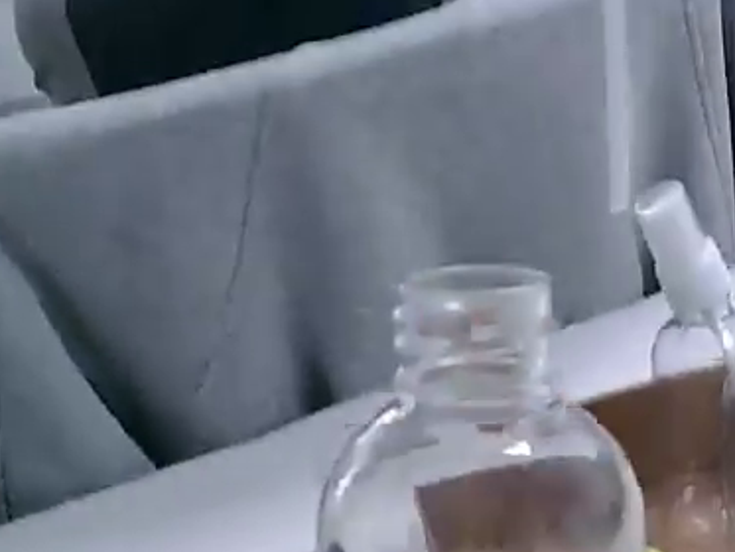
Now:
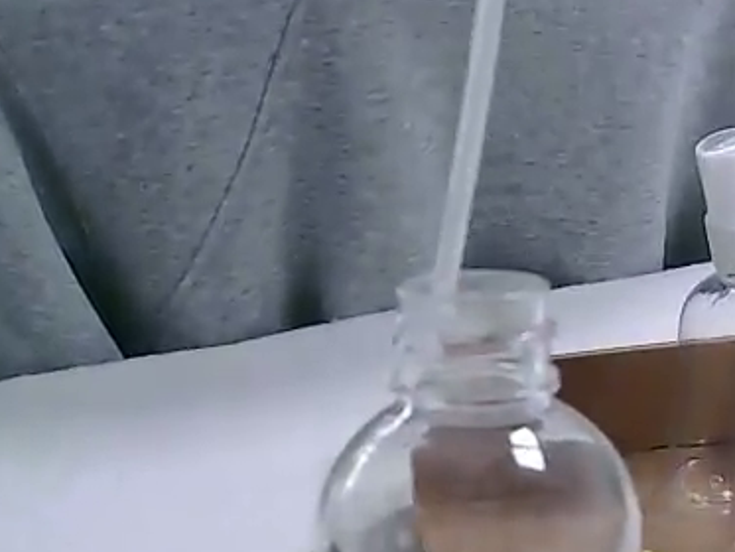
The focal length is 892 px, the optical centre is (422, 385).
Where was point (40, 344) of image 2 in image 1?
[78, 469]
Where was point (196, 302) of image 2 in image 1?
[215, 408]
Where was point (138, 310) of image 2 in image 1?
[165, 425]
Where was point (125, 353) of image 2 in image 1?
[157, 465]
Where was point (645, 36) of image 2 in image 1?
[587, 94]
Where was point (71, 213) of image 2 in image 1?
[89, 344]
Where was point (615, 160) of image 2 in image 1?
[582, 208]
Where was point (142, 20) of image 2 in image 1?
[127, 165]
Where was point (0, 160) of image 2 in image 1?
[19, 309]
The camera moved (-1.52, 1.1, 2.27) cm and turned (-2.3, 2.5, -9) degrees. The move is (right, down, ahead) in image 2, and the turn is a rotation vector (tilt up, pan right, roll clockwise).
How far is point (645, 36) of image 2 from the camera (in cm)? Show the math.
Match in image 1: (587, 94)
Lens distortion: small
Without the rotation = (587, 94) rotated by (2.3, -2.5, 9) degrees = (596, 83)
Disparity in x = 596 − 645 = -49 px
Pixels from centre = 596 − 422 = 174 px
Depth = (focal length × move right − pixels from centre × move ahead) / disparity = (892 × (-1.52) − 174 × 2.27) / (-49) = (-1355.84 − 394.98) / (-49) = -1750.82 / (-49) = 35.7 cm
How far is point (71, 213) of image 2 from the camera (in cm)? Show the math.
Match in image 1: (89, 344)
Lens distortion: small
Without the rotation = (89, 344) rotated by (2.3, -2.5, 9) degrees = (56, 251)
Disparity in y = 251 − 213 = 38 px
Pixels from centre = 251 − 385 = -134 px
Depth = (focal length × move down − pixels from centre × move ahead) / disparity = (892 × 1.1 − (-134) × 2.27) / 38 = (981.2 − (-304.18)) / 38 = 1285.38 / 38 = 33.8 cm
